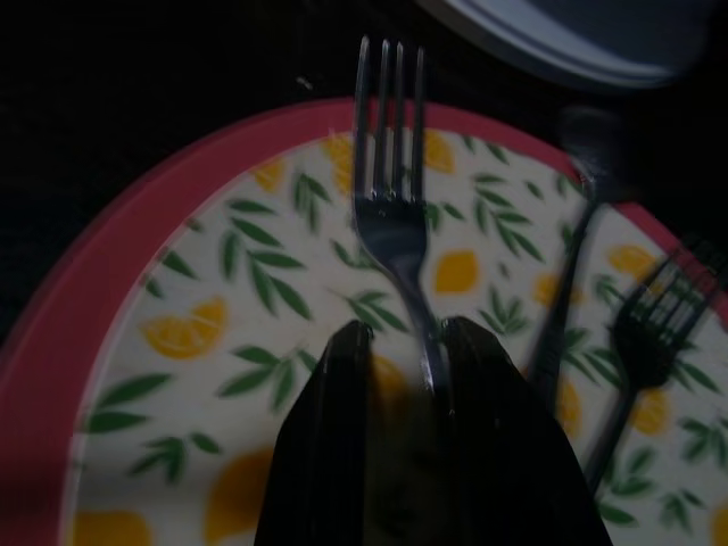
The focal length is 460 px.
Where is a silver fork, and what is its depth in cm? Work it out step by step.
Position in the image: (390, 224)
Opposite edges: (357, 230), (426, 225)
Size in pixels = sqrt((426 - 357)**2 + (230 - 225)**2) = 69 px
True size ~ 2.0 cm
Distance = focal length * true size / size in pixels = 460 * 2.0 / 69 = 13.3 cm
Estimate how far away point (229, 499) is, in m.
0.090
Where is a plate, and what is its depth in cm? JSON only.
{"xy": [165, 349], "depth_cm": 9.6}
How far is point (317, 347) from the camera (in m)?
0.110
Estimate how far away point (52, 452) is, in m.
0.081
